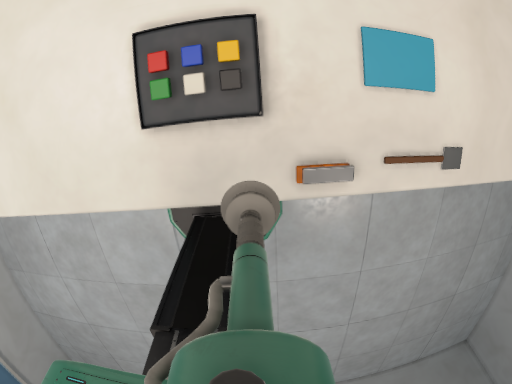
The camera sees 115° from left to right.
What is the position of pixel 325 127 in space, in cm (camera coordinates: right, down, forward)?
(13.1, -12.2, 45.8)

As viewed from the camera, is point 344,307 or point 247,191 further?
point 344,307

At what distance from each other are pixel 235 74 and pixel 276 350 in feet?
1.336

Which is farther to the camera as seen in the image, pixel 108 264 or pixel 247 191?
pixel 108 264

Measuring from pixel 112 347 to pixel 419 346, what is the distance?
3.392m

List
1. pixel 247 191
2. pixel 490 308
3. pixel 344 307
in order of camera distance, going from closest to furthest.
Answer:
pixel 247 191 → pixel 344 307 → pixel 490 308

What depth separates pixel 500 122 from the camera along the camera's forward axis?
443 mm

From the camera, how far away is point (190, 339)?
80mm

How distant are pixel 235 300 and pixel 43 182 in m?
0.656

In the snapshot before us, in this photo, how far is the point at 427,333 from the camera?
2.044 m

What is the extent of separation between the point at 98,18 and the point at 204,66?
269 mm

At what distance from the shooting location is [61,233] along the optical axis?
1478mm

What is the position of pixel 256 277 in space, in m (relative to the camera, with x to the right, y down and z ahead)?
(0.000, 0.037, 0.105)

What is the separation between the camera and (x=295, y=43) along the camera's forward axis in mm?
399

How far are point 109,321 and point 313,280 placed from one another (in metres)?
1.812

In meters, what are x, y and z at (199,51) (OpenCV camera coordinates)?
(-0.094, -0.233, 0.369)

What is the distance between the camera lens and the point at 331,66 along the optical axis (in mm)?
415

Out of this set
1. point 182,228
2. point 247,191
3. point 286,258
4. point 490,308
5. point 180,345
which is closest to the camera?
point 180,345

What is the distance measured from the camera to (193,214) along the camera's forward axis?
1149 mm

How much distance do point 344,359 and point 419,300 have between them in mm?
959

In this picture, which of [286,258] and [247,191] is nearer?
[247,191]

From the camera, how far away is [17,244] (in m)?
1.526

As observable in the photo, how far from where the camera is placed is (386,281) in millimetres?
1680
